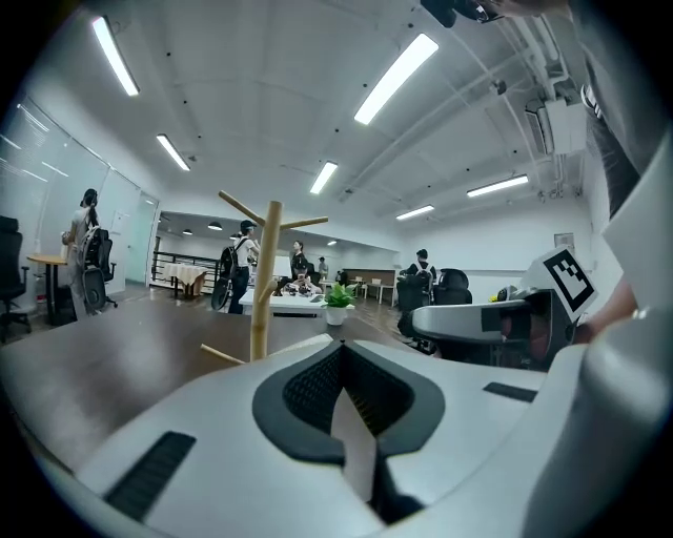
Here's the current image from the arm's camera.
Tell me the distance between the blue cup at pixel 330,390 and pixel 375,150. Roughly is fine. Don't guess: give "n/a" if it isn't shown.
n/a
Is a tree visible?
yes
Is the gap between the camera and pixel 238,159 smaller than 6 metres?
yes
Which is more close to camera, pixel 378,167 or pixel 358,321?
pixel 358,321
